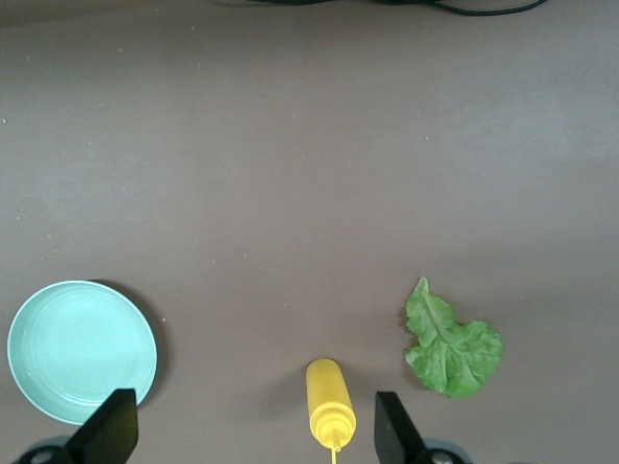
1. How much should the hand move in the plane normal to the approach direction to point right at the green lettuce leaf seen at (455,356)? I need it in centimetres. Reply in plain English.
To center the green lettuce leaf seen at (455,356) on the tool axis, the gripper moves 24 centimetres to the right and 12 centimetres down.
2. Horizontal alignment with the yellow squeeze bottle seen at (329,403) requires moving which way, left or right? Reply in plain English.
Relative to the gripper, the yellow squeeze bottle seen at (329,403) is on the right.
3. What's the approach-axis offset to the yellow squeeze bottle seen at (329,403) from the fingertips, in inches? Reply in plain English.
Along the tool axis, the yellow squeeze bottle seen at (329,403) sits beyond the tool tip by 9 inches.
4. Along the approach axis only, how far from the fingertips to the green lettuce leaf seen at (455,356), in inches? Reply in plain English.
The fingertips would draw level with the green lettuce leaf seen at (455,356) after a forward move of 14 inches.
